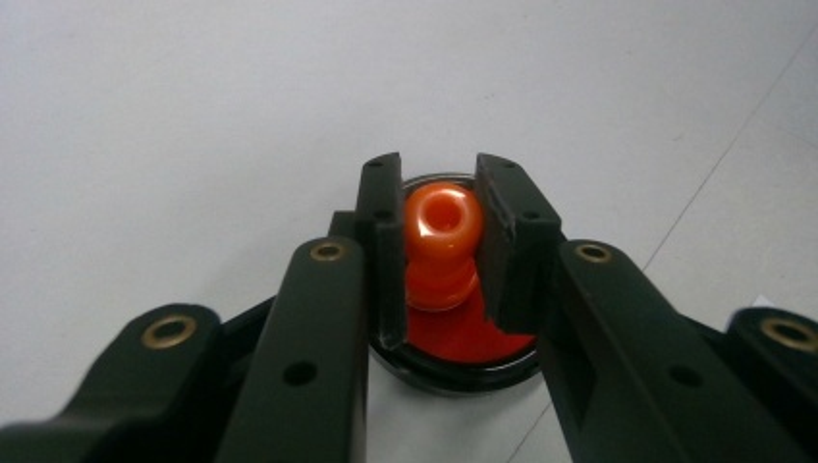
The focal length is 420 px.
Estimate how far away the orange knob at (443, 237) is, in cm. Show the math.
Physical size ≈ 3.1 cm
Edges: (443, 182), (443, 309)
Size in pixels = 309 − 182 = 127 px
Depth = focal length × physical size ÷ size in pixels = 420 × 3.1 ÷ 127 = 10.3 cm
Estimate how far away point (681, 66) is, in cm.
19.9
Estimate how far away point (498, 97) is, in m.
0.176
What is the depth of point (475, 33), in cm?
19.7
